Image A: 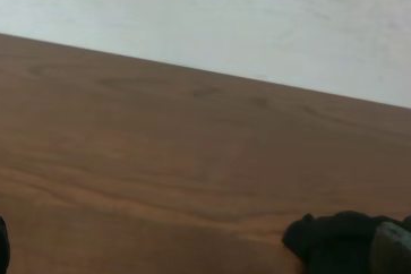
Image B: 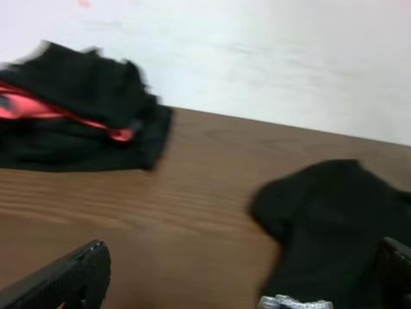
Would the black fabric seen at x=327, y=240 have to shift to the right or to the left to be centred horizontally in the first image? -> left
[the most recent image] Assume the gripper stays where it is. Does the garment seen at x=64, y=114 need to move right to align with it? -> yes
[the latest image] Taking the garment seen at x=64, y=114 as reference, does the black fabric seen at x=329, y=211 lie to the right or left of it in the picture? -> right
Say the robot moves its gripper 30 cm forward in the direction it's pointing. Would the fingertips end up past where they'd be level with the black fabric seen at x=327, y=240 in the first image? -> yes
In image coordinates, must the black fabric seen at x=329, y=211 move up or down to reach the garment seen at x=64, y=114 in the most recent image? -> up
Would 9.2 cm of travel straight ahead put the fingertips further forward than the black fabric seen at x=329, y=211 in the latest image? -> no
